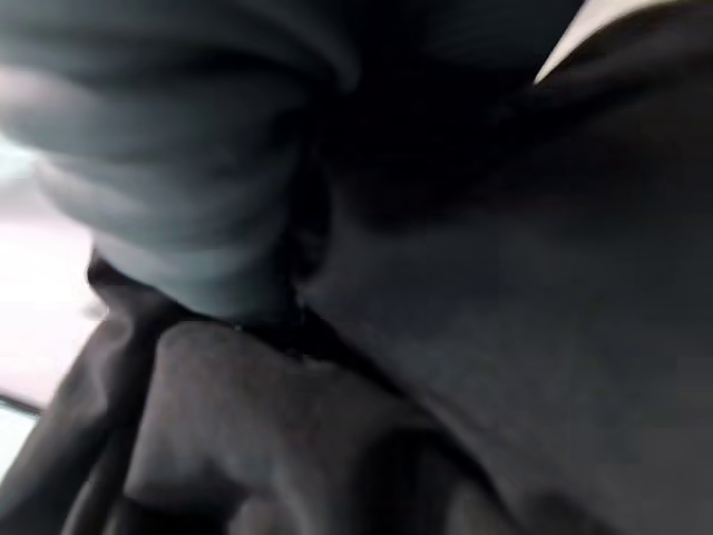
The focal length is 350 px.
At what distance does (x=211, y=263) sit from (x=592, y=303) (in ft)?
0.242

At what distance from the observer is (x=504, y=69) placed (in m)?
0.072

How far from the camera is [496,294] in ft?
0.222

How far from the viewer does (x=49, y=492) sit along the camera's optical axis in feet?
0.223

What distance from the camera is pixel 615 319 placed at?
0.066 m

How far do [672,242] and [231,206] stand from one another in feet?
0.273

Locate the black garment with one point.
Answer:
[446, 368]

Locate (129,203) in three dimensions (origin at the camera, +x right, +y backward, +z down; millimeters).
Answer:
(-35, -58, -13)

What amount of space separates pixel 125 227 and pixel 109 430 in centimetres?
4.2

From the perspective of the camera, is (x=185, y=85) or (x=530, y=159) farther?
(x=530, y=159)

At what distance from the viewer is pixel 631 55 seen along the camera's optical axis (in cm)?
7.7

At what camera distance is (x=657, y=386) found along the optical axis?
59 mm

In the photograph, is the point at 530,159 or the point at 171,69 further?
the point at 530,159

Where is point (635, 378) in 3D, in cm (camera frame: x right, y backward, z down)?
(5.1, -6.0, 1.6)

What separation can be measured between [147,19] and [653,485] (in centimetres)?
10.2

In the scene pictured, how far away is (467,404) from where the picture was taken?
0.064m

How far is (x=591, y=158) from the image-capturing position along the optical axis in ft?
0.258
